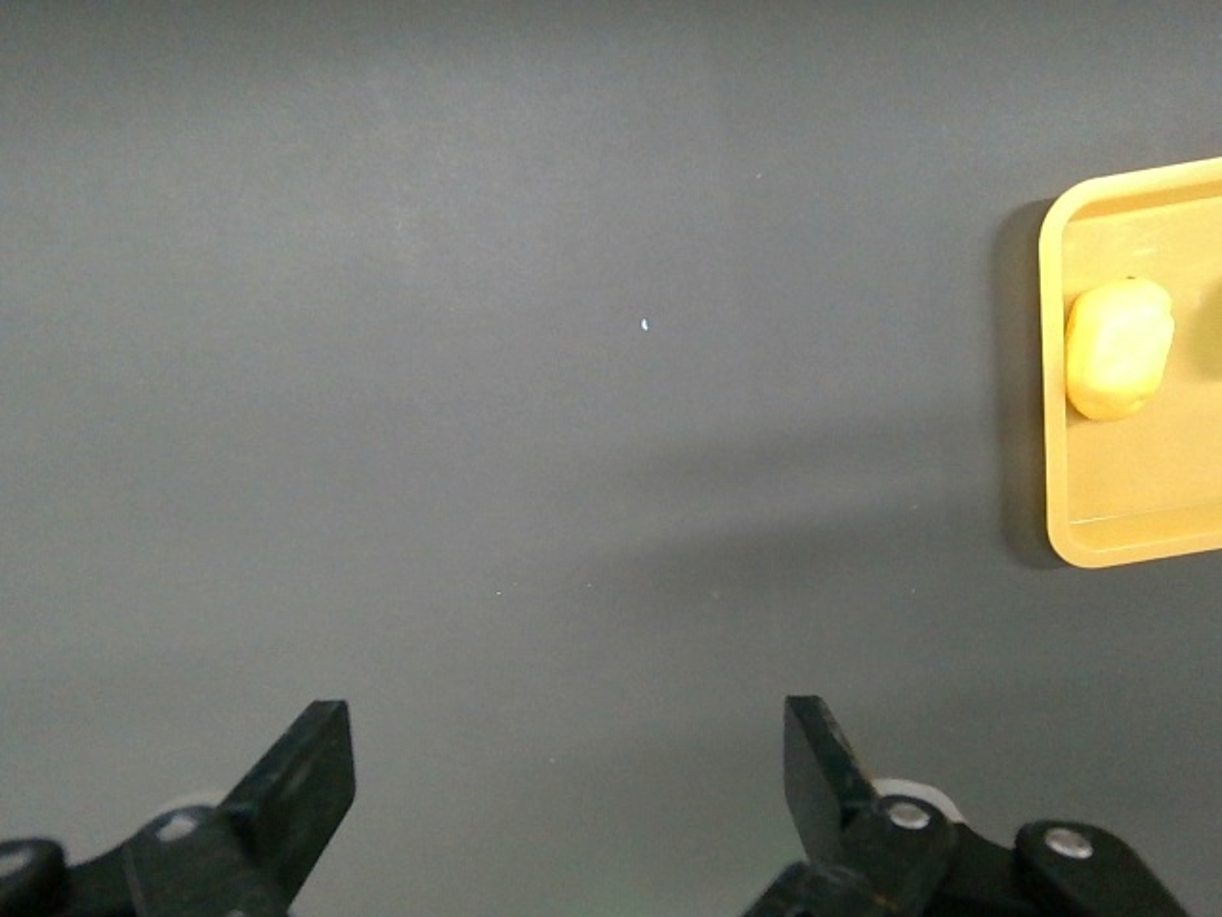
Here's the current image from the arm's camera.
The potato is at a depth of 46 cm.
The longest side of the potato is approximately 9 cm.
